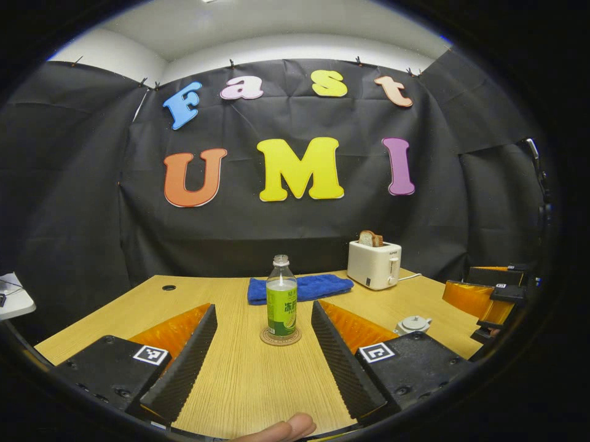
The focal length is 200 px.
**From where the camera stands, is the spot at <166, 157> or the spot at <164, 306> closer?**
the spot at <164, 306>

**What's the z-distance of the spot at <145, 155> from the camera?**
68.3 cm

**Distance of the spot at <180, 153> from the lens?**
71.5 cm

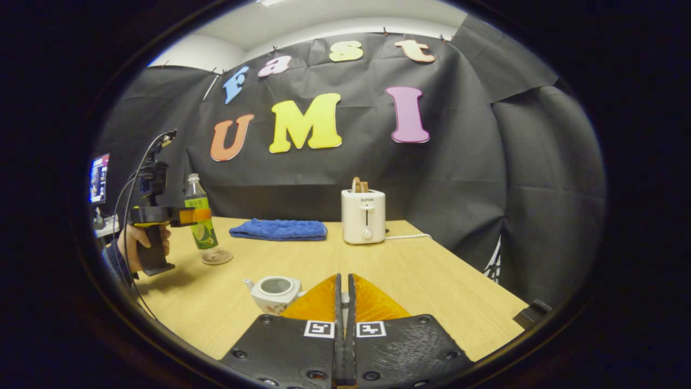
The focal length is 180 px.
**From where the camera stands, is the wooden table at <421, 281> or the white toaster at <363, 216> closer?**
the wooden table

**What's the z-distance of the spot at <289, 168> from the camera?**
72.6 cm

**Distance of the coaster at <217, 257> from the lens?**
32.2 cm

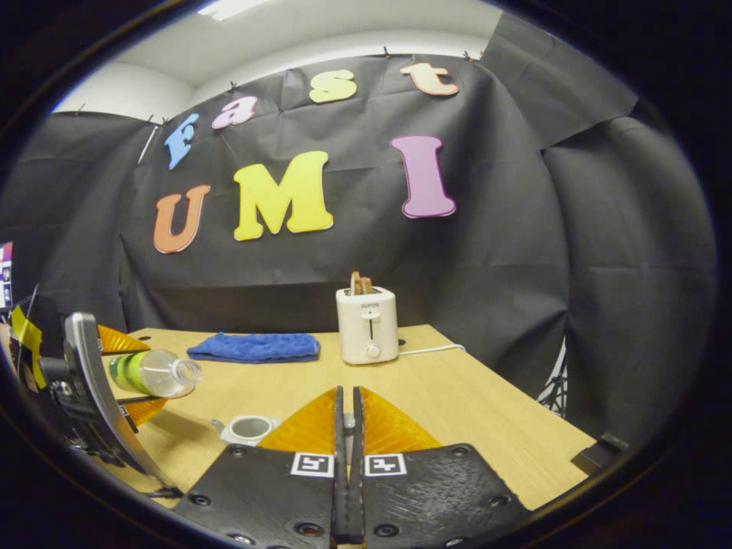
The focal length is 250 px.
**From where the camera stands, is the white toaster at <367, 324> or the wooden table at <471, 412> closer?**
the wooden table

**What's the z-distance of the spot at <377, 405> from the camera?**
12.0 cm

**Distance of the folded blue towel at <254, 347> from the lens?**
55.4 cm

